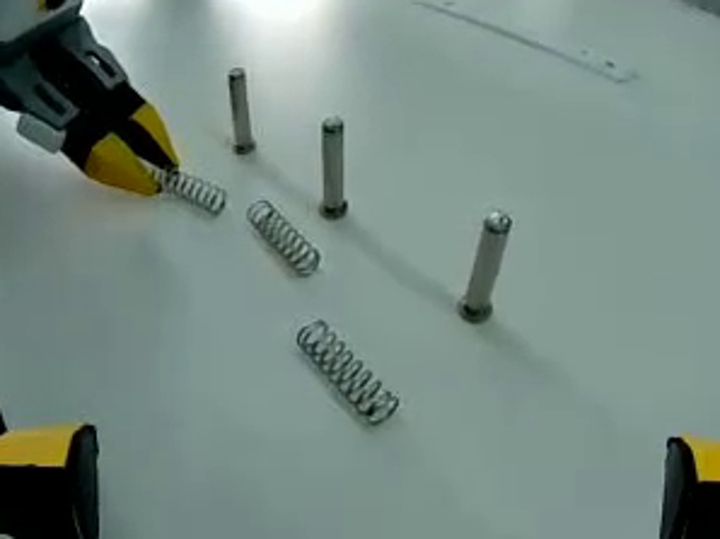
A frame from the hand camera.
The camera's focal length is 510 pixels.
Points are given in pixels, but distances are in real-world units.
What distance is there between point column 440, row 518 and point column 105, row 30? About 614 mm apart.
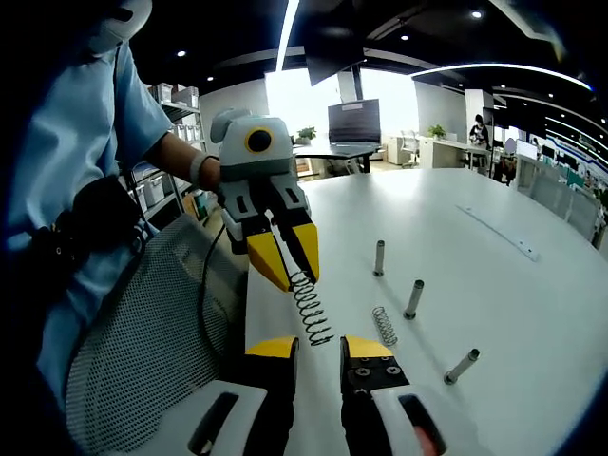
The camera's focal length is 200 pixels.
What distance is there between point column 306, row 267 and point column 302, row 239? About 22 mm apart.
